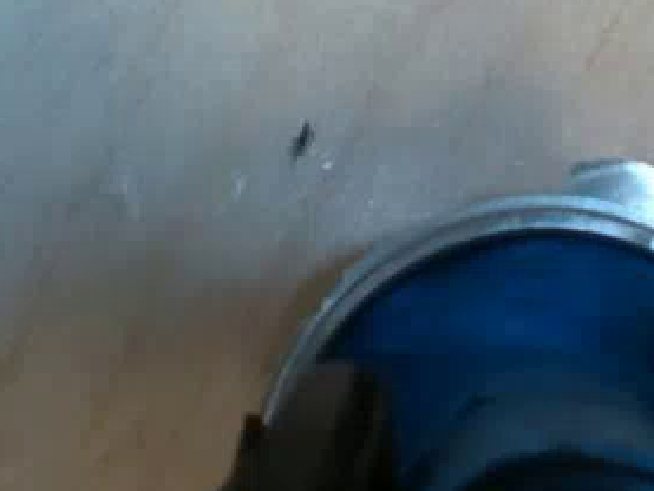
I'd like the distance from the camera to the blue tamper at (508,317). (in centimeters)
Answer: Around 13.7 centimeters.
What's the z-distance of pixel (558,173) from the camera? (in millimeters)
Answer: About 169 millimeters from the camera.
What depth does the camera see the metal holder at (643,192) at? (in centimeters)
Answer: Depth: 15.2 centimeters.
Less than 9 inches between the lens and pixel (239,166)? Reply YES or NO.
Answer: YES
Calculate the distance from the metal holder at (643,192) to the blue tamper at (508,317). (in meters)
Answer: Just about 0.026 meters.
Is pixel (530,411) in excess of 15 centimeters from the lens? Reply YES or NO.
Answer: NO
